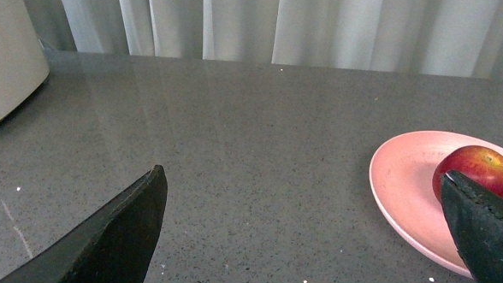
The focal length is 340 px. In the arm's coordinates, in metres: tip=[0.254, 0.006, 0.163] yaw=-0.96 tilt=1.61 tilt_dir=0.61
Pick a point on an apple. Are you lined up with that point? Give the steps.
Apple: at (481, 163)
Going straight down, the gripper lands: below the picture
Gap right in the picture ~ 0.223 m
Gap up in the picture ~ 0.212 m
Picture right, in the arm's axes = (cos(yaw), sin(yaw)) = (cos(-0.96), sin(-0.96)) = (0.574, -0.819)
Picture up, in the arm's axes = (-sin(yaw), cos(yaw)) = (0.819, 0.574)
Move = gap right * picture right + gap up * picture up = 0.223 * (0.574, -0.819) + 0.212 * (0.819, 0.574) = (0.302, -0.061) m
Goal = tip + move = (0.254, 0.006) + (0.302, -0.061) = (0.556, -0.055) m
Distance to move = sqrt(0.302**2 + (-0.061)**2) = 0.308 m
Lined up (within 0.02 m)? 0.308 >= 0.02, so no
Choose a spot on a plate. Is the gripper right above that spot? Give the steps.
Plate: at (403, 163)
Going straight down, the gripper lands: below the picture
Gap right in the picture ~ 0.181 m
Gap up in the picture ~ 0.295 m
Picture right, in the arm's axes = (cos(yaw), sin(yaw)) = (cos(-0.96), sin(-0.96)) = (0.574, -0.819)
Picture up, in the arm's axes = (-sin(yaw), cos(yaw)) = (0.819, 0.574)
Move = gap right * picture right + gap up * picture up = 0.181 * (0.574, -0.819) + 0.295 * (0.819, 0.574) = (0.345, 0.021) m
Goal = tip + move = (0.254, 0.006) + (0.345, 0.021) = (0.599, 0.027) m
Distance to move = sqrt(0.345**2 + 0.021**2) = 0.346 m
Lined up (within 0.02 m)? 0.346 >= 0.02, so no
